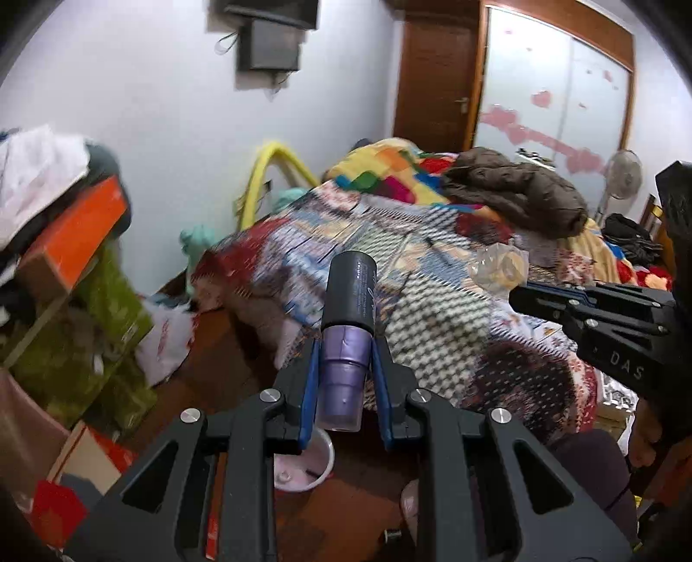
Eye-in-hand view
- How far back from the lens is the spot at (132,183)?
- approximately 2.4 feet
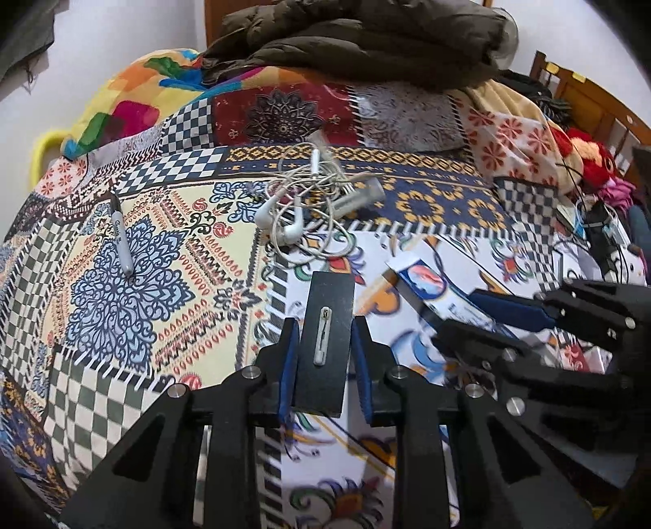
- How far back from the lens is the spot at (206,280)?
- approximately 0.5 feet
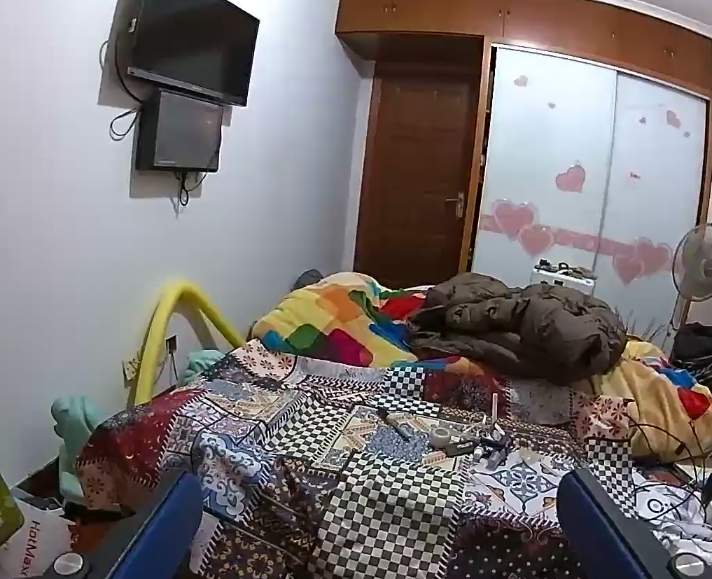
- How far back from the lens is the spot at (471,85)?
- approximately 9.7 feet
